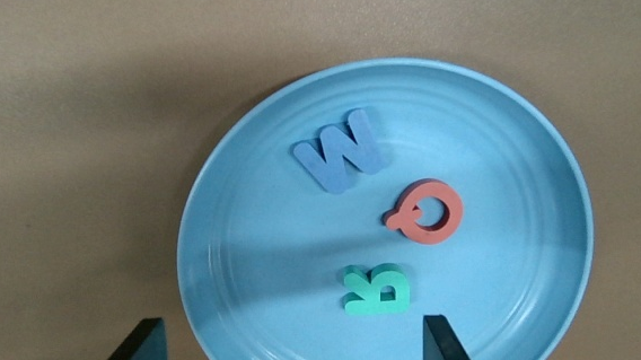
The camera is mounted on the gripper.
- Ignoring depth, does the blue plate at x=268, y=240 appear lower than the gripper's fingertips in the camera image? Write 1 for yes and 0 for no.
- 0.
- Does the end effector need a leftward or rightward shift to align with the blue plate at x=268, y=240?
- Hmm, left.
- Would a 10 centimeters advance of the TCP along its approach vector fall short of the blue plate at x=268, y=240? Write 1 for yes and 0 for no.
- 0
